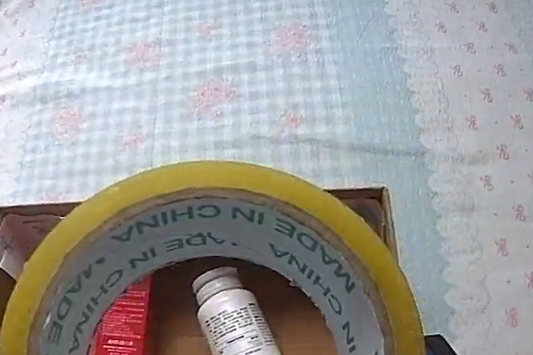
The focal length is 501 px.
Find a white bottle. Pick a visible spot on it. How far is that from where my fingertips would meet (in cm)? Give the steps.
Where the fingertips would meet: at (210, 339), depth ≈ 12.9 cm
White bottle: at (240, 339), depth ≈ 35.9 cm
Ahead = object depth - fingertip depth = 35.9 - 12.9 = 23.0 cm
Right of the fingertips ≈ 2.3 cm
Down from the fingertips ≈ 6.5 cm
Distance = sqrt(ahead^2 + right^2 + down^2) = sqrt(23.0^2 + 2.3^2 + 6.5^2) = 24.0 cm
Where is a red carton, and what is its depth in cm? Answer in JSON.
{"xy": [126, 322], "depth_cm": 39.3}
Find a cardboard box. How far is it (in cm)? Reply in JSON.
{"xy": [386, 217], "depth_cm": 31.5}
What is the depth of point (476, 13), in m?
0.464
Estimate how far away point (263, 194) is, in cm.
10.8
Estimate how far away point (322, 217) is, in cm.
10.7
